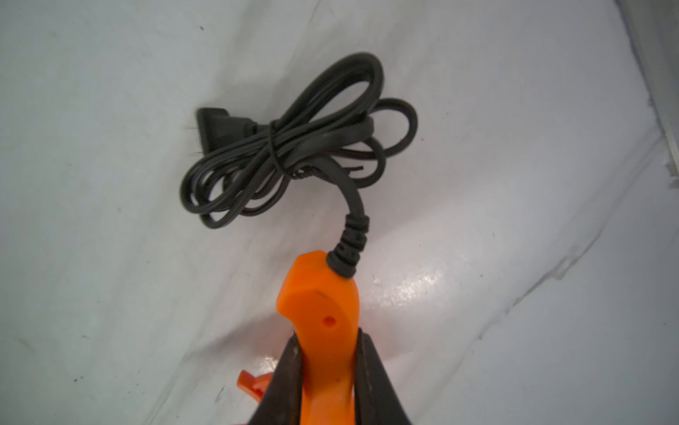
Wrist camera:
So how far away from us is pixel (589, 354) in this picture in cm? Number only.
12.6
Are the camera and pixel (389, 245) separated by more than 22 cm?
No
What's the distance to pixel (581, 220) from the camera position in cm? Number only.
11.3
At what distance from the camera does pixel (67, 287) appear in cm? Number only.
15.0
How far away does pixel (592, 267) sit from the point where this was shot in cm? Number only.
11.7
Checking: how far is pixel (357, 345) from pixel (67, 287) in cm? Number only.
18.7
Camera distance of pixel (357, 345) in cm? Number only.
8.6
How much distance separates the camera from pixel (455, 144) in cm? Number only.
11.1
